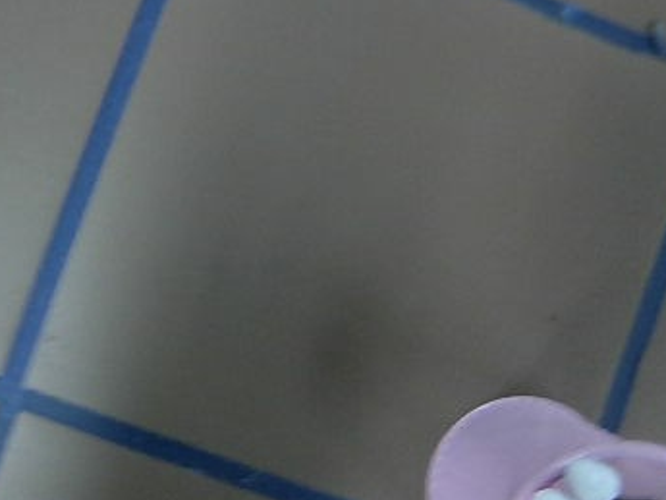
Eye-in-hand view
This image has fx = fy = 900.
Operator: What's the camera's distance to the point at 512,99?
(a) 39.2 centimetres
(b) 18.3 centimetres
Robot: (a) 39.2 centimetres
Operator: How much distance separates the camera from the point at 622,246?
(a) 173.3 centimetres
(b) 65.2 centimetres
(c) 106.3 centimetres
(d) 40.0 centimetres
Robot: (d) 40.0 centimetres
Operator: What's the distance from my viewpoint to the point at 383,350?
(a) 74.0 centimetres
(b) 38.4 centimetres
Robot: (b) 38.4 centimetres
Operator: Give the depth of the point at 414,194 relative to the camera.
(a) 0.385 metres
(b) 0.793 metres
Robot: (a) 0.385 metres
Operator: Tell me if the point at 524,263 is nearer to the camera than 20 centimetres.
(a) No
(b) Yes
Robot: (a) No
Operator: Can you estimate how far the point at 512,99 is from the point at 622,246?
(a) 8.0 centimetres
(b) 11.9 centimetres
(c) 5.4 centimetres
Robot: (a) 8.0 centimetres
